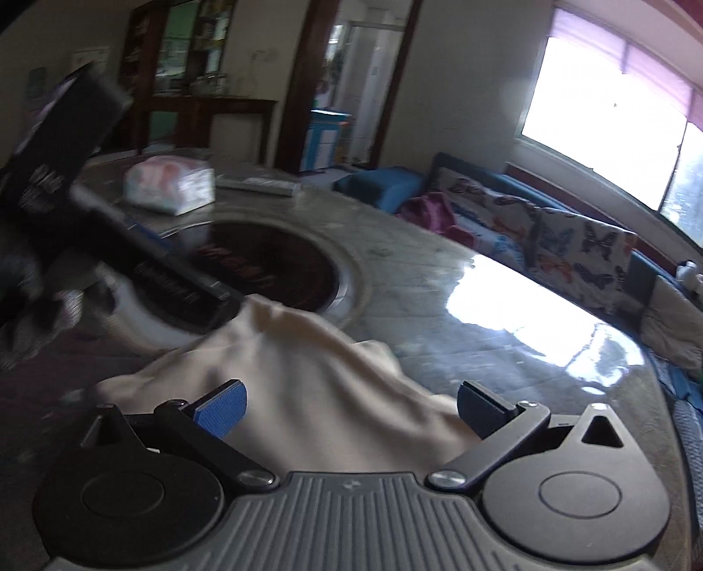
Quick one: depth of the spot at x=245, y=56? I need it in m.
The spot at x=245, y=56 sits about 1.936 m away.
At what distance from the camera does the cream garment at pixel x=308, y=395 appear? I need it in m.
About 0.191 m.
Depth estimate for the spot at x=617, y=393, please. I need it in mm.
Somewhere near 303 mm.
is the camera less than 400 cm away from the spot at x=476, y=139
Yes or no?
Yes.
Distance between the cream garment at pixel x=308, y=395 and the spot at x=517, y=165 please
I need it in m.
I get 2.282 m.
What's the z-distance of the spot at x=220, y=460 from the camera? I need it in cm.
Looks like 6.3 cm.
